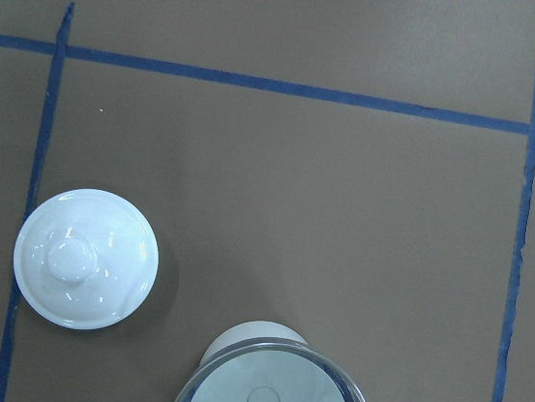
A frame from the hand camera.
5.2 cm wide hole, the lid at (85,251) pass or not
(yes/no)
no
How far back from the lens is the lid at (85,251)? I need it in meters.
around 0.334 m
